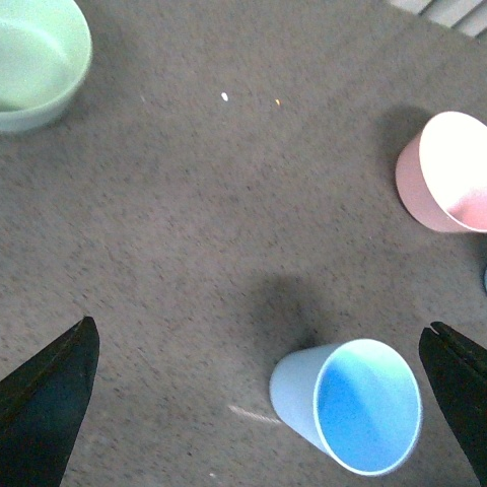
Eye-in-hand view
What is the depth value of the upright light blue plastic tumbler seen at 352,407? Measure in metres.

Estimated at 0.280 metres.

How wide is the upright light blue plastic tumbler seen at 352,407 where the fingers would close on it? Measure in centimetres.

That'd be about 8.8 centimetres.

